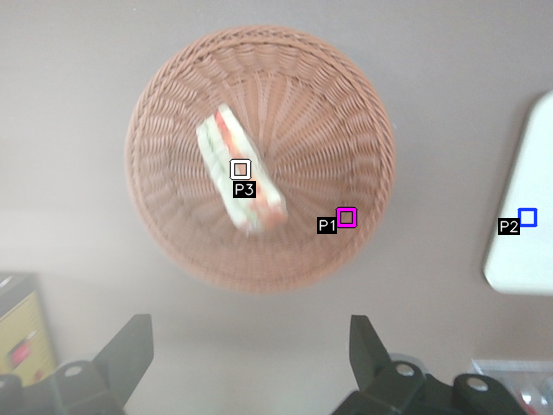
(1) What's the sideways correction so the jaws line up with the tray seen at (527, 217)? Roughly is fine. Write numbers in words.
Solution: right by thirty-four centimetres
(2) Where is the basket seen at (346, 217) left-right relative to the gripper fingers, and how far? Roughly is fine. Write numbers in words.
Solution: right by ten centimetres
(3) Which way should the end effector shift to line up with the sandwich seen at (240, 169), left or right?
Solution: left
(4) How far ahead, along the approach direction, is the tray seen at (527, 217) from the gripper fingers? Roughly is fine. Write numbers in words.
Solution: twenty-eight centimetres
